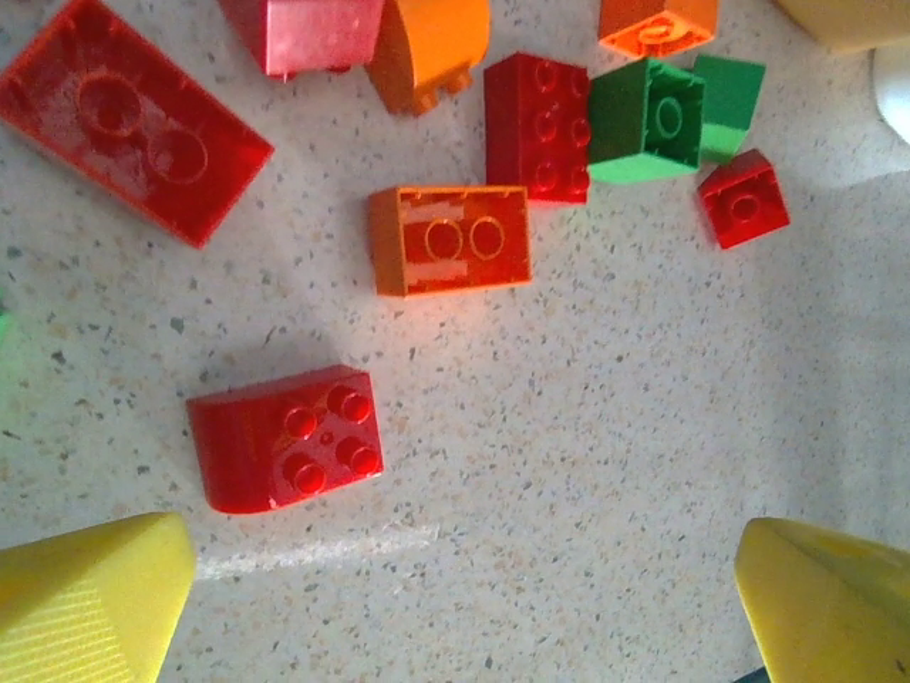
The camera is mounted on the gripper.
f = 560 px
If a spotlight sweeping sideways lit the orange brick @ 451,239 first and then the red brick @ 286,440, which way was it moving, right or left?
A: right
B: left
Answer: B
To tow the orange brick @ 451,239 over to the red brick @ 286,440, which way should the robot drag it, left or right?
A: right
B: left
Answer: B
